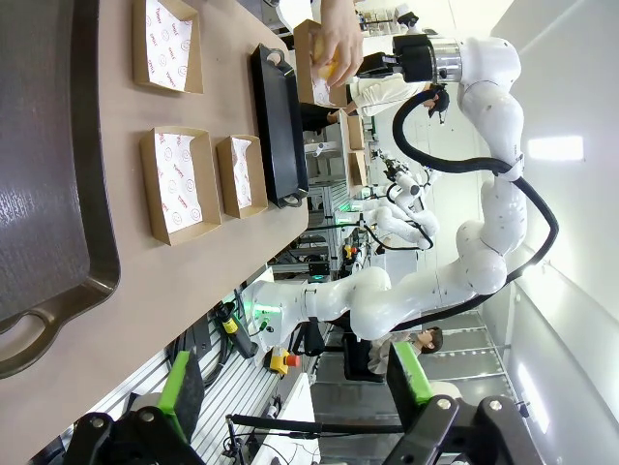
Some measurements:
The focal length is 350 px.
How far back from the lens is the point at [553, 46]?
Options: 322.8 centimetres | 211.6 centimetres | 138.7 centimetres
211.6 centimetres
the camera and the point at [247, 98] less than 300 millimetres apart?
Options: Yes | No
No
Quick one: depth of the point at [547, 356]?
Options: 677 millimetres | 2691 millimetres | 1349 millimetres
2691 millimetres
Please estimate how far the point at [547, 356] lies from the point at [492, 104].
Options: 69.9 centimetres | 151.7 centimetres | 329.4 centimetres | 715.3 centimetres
329.4 centimetres
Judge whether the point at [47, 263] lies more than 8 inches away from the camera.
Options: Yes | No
Yes
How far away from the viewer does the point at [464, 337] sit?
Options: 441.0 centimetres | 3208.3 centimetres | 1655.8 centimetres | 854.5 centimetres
441.0 centimetres
